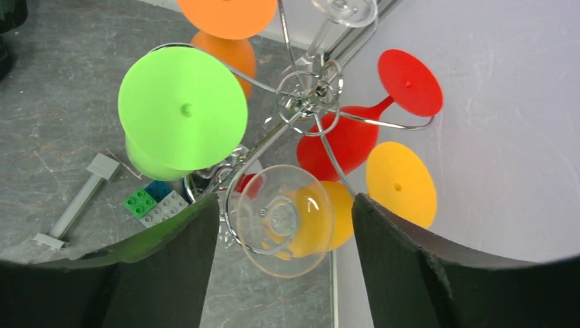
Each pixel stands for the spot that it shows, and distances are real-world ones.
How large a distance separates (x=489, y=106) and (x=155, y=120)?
0.39m

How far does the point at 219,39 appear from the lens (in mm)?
274

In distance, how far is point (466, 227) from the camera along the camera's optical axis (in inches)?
14.78

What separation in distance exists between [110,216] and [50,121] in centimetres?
16.8

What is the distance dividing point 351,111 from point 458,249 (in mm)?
269

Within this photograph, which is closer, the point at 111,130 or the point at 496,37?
the point at 496,37

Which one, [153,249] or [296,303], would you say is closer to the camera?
[153,249]

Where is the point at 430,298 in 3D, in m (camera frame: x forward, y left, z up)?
(0.069, -0.033, -0.031)

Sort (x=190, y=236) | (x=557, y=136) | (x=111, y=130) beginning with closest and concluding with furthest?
(x=190, y=236) → (x=557, y=136) → (x=111, y=130)

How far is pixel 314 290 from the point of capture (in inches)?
21.37

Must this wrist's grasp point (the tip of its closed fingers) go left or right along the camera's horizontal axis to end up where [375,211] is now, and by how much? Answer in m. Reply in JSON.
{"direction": "right", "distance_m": 0.035}

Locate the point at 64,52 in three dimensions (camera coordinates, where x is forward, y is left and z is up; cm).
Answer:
(46.7, 35.7, 18.0)

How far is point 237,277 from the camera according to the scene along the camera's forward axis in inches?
19.37

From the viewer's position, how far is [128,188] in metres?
0.46

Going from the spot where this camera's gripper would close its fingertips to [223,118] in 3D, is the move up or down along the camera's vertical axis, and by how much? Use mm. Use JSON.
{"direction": "up", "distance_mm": 46}

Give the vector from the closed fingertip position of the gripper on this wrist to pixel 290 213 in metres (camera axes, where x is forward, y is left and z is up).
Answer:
(0.042, -0.003, -0.015)

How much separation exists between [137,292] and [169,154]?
4.47 inches

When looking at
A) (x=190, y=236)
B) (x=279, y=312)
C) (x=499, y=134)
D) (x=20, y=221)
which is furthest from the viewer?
(x=279, y=312)

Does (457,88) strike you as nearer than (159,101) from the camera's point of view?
No

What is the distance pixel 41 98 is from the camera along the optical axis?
438 mm

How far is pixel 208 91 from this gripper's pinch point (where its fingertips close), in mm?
87

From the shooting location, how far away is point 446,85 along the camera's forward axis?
1.412 feet

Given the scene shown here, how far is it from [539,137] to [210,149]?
34.5cm

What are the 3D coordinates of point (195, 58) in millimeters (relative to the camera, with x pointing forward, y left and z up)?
(182, 57, 66)

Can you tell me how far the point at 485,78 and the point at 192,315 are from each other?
43.0cm

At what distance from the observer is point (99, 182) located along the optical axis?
431 millimetres

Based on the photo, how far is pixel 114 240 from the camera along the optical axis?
43.3 centimetres
